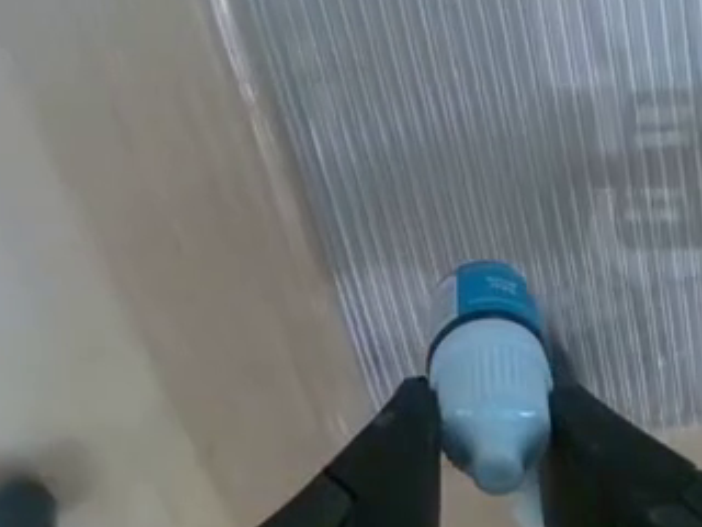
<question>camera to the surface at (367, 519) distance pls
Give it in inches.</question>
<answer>The depth is 2.5 inches.</answer>
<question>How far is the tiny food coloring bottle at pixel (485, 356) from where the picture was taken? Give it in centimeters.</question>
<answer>Roughly 9.5 centimeters from the viewpoint.</answer>
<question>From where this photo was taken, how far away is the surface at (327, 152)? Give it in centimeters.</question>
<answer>I'd estimate 13.8 centimeters.</answer>
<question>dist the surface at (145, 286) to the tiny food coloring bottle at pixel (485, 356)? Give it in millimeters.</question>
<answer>~83 millimeters</answer>
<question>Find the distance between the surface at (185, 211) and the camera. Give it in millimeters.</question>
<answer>Depth: 146 millimeters.</answer>
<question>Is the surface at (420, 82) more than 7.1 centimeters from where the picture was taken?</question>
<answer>yep</answer>
